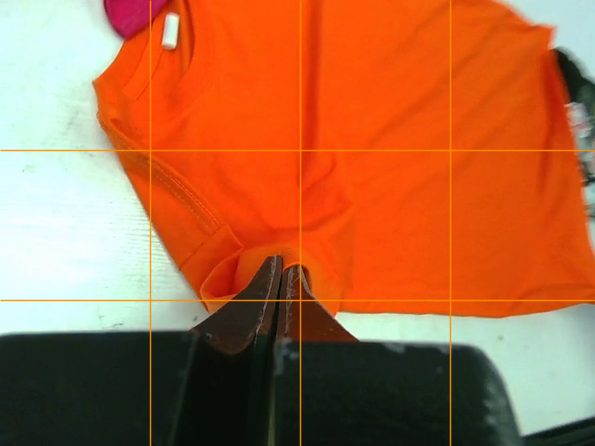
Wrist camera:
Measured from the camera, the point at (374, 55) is 38.0 centimetres away.
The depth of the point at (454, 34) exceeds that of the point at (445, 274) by 6.0 centimetres.
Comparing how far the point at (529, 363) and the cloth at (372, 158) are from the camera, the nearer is the cloth at (372, 158).
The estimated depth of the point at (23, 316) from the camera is 22.4 centimetres.
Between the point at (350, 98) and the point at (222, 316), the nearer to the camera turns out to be the point at (222, 316).
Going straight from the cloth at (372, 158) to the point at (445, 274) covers 14.4 centimetres.
